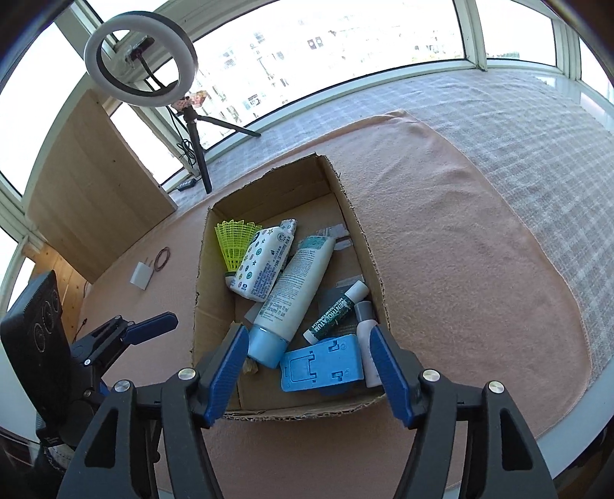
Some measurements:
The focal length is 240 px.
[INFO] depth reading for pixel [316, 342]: 7.9 in
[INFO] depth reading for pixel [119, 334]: 6.2 in
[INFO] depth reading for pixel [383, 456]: 5.8 in
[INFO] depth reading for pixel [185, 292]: 13.3 in
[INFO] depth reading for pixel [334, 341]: 7.3 in
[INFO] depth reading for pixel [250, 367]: 8.7 in
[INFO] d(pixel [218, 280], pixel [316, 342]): 5.6 in
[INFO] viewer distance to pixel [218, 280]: 10.5 in
